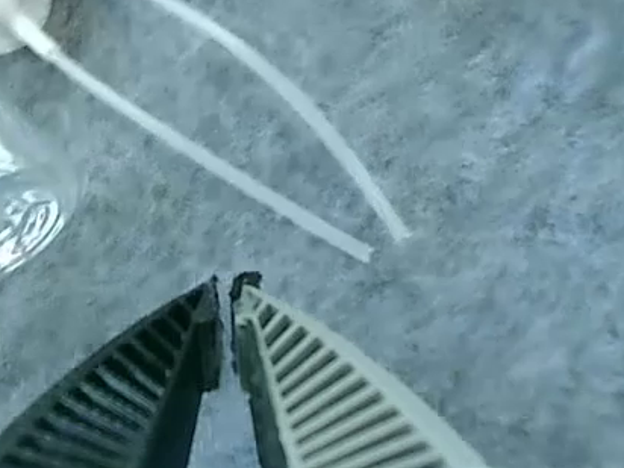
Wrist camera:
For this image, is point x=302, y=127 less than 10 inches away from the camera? yes
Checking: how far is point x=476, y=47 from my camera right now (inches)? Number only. 4.9
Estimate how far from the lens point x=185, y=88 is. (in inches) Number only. 5.6
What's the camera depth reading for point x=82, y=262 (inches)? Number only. 6.1
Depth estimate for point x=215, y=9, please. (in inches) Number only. 5.5
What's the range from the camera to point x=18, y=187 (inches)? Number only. 6.2
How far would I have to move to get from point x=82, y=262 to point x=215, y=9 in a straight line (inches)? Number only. 2.5
